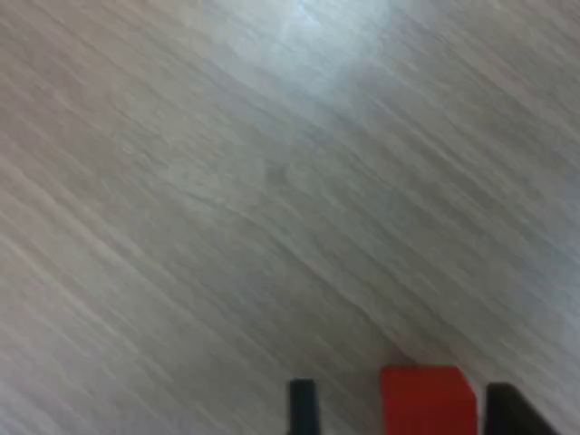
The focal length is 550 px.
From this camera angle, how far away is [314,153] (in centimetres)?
18.1

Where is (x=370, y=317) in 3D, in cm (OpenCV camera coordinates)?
(2.7, 3.2, 18.1)

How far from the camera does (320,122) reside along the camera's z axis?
180 mm

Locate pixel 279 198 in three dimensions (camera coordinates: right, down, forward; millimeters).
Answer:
(-3, -7, 182)

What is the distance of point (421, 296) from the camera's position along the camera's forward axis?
0.18 metres

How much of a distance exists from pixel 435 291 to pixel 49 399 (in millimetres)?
136

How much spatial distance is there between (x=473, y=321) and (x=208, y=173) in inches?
3.87

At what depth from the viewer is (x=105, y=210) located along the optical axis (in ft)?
0.62

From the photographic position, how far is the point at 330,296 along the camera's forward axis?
0.18 meters

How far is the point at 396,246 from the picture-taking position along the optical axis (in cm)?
18.0

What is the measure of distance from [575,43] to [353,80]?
0.223 feet

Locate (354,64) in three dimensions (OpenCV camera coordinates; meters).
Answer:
(0.021, -0.050, 0.178)

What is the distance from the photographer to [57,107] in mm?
188

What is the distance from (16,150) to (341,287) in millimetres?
119

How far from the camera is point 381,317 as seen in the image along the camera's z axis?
18.1 cm

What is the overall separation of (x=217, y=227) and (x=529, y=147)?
0.336ft

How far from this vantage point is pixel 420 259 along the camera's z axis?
179 mm

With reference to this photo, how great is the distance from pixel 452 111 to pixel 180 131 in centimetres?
8.8
